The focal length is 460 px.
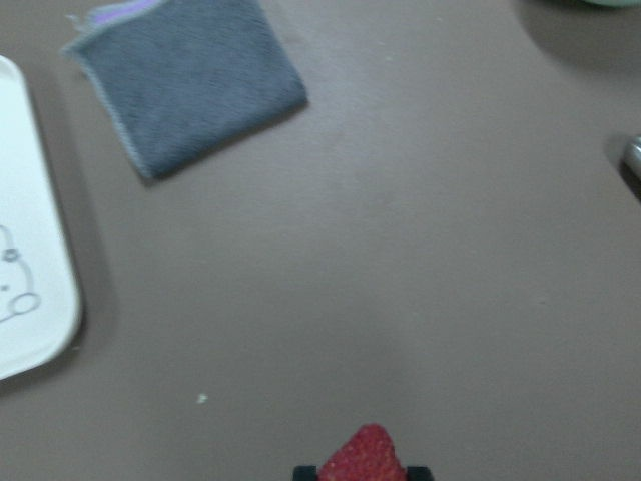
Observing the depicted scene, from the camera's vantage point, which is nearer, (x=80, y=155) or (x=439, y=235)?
(x=439, y=235)

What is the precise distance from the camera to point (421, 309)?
0.273 meters

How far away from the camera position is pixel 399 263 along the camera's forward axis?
0.918ft

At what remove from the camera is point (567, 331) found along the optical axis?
10.41 inches

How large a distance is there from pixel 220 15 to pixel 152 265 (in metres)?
0.176

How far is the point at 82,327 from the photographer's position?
0.281 m

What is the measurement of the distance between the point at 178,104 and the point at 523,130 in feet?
0.729

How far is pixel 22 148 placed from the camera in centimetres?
31.0

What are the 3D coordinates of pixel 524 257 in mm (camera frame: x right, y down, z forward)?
(121, 11, 276)

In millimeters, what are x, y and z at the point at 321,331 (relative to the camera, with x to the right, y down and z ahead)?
(0, 54, 273)

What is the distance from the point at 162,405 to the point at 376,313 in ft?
0.443

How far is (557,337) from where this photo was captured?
10.39 inches

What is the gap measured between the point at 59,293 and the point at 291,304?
14.4 centimetres

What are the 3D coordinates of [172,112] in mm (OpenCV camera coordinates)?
(-96, -82, 300)

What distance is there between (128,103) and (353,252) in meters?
0.177

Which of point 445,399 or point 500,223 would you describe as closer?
point 445,399

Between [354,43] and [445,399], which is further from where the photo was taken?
[354,43]

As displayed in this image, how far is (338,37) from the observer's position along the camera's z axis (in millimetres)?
319

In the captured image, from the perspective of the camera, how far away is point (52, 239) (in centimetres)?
29.4

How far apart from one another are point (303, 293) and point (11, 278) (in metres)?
0.184

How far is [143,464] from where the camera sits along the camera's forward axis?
0.261 meters
